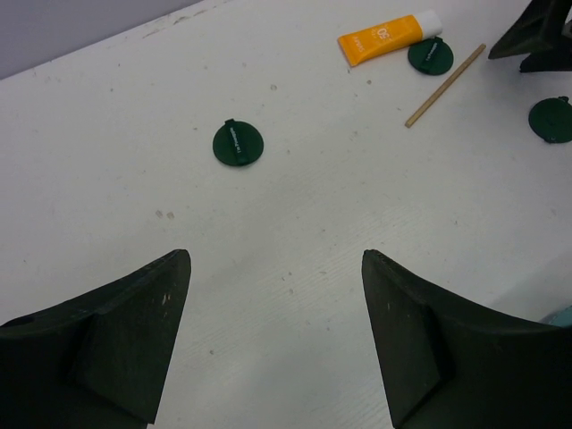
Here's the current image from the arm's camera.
To switch this shot from landscape to portrait, suppose you rotate it a quarter turn to the right, clockwise. Would the dark green compact seen at 237,143 then sit below or above the orange-and-white packet seen at 368,44? Above
If this photo were flipped horizontally, which side of the dark green compact seen at 237,143 would the orange-and-white packet seen at 368,44 appear on, right or left? Left
